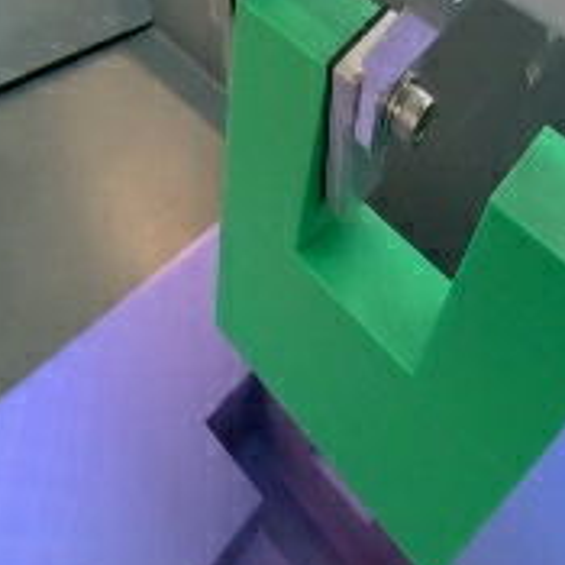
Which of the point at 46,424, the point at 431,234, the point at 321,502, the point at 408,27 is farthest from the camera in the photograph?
the point at 431,234

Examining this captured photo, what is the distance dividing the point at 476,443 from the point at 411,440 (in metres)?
0.020

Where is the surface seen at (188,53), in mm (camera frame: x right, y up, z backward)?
(-86, 157, -451)

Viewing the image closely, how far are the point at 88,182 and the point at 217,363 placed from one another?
7.27 inches

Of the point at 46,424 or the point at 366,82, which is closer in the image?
the point at 366,82

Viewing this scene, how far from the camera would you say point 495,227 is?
0.318ft

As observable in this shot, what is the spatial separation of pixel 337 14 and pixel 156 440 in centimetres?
14.6

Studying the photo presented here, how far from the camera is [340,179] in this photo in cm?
12.6

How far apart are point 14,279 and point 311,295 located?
0.235 m

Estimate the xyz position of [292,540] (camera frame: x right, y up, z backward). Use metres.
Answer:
(0.004, -0.090, -0.238)

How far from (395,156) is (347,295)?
240mm

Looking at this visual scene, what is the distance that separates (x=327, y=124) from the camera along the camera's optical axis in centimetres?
12.1

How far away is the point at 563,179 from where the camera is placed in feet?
0.331

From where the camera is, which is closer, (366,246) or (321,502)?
(366,246)

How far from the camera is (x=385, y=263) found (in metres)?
0.145

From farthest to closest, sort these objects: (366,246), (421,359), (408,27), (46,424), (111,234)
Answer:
(111,234), (46,424), (366,246), (421,359), (408,27)

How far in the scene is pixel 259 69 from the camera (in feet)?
0.401

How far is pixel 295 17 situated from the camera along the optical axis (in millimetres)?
117

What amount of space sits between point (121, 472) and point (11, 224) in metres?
0.191

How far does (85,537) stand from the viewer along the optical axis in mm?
185

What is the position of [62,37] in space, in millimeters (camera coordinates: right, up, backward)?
(-188, 158, -419)

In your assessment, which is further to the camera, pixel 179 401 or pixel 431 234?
pixel 431 234

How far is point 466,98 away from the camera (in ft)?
1.031
